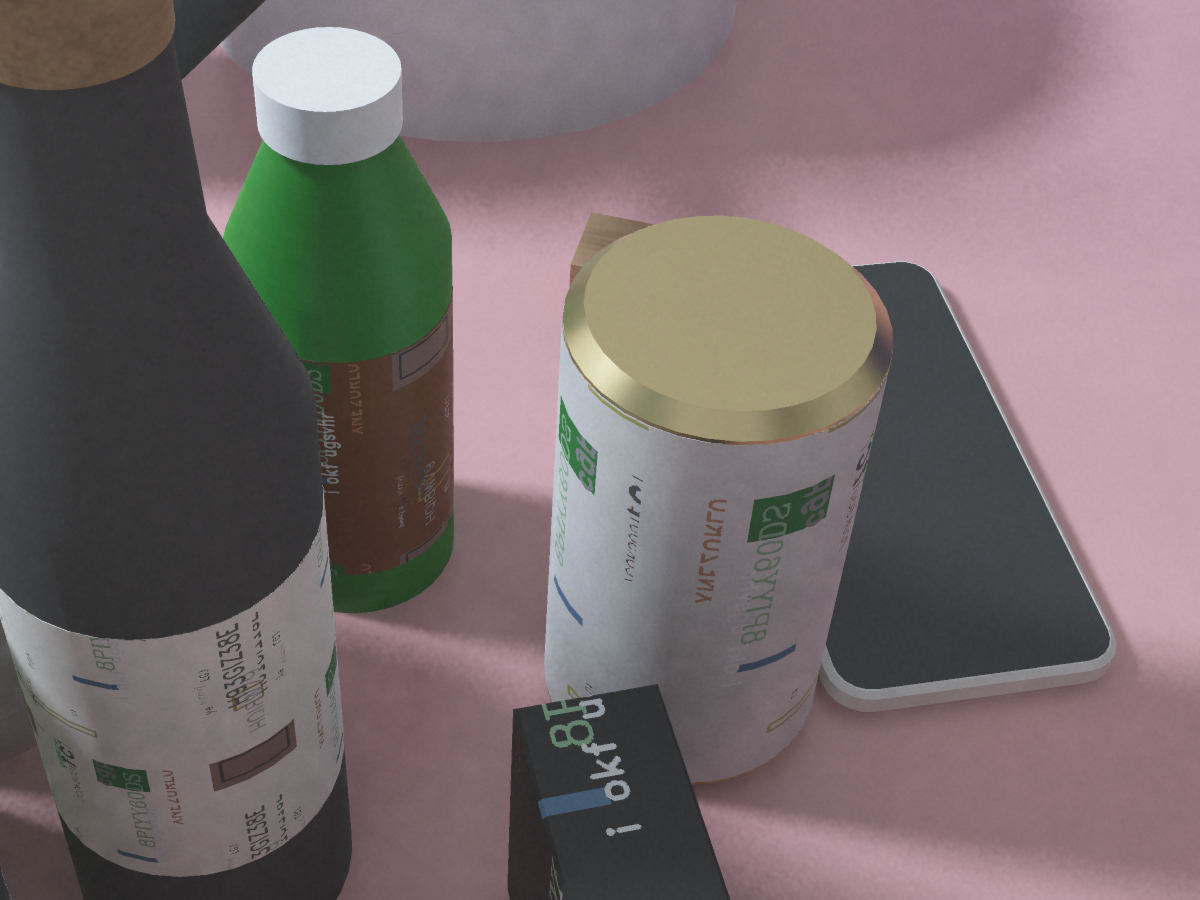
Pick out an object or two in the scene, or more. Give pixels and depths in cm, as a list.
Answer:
- can (709, 476): 34.4 cm

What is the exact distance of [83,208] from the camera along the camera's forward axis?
255mm

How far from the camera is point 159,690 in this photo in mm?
311

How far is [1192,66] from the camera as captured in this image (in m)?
0.646

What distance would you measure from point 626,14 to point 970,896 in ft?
0.990

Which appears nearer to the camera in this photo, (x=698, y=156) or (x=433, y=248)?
(x=433, y=248)

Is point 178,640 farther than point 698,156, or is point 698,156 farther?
point 698,156

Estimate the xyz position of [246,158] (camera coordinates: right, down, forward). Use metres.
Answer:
(-0.114, -0.094, 0.580)

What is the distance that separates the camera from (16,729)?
413mm

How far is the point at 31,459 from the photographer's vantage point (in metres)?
0.280

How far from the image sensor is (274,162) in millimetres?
373

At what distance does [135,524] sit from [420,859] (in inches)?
5.91

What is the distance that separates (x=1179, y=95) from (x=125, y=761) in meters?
0.458

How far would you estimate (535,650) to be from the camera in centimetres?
44.8

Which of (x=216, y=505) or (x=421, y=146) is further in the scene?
(x=421, y=146)

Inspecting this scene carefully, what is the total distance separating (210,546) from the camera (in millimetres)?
291

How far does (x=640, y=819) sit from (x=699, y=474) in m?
0.066

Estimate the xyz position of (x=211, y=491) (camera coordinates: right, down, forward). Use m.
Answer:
(-0.062, 0.007, 0.286)
